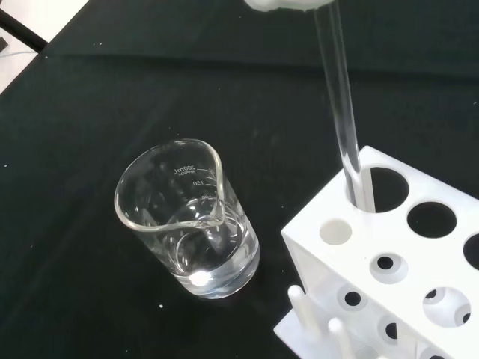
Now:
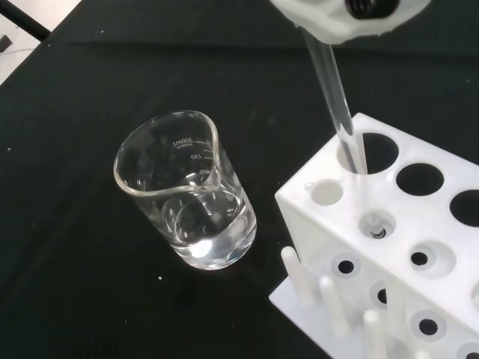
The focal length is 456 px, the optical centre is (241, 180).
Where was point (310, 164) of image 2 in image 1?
[317, 199]
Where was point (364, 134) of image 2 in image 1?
[372, 169]
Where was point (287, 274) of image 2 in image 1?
[291, 306]
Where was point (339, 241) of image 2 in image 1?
[348, 283]
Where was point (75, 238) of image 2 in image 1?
[73, 262]
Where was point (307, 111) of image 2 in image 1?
[311, 132]
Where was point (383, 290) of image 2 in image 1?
[392, 324]
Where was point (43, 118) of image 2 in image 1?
[40, 134]
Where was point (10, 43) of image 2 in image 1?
[6, 44]
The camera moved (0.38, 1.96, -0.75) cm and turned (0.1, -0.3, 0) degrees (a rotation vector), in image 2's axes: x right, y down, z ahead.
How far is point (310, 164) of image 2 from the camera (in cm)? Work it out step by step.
Same point in image 1: (317, 199)
Lens distortion: small
Without the rotation = (317, 199) rotated by (-0.1, 0.3, 0) degrees = (319, 200)
Parallax in y = 200 - 164 = 36 px
Pixels from centre = 200 - 180 = 20 px
Depth = (focal length * move down - pixels from centre * move ahead) / parallax = (456 * 1.96 - 20 * (-0.75)) / 36 = (893.76 - (-15)) / 36 = 908.76 / 36 = 25.2 cm
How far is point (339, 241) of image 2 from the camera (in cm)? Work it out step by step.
Same point in image 1: (348, 283)
Lens distortion: small
Without the rotation = (348, 283) rotated by (-0.1, 0.3, 0) degrees = (351, 284)
Parallax in y = 284 - 241 = 43 px
Pixels from centre = 284 - 180 = 104 px
Depth = (focal length * move down - pixels from centre * move ahead) / parallax = (456 * 1.96 - 104 * (-0.75)) / 43 = (893.76 - (-78)) / 43 = 971.76 / 43 = 22.6 cm
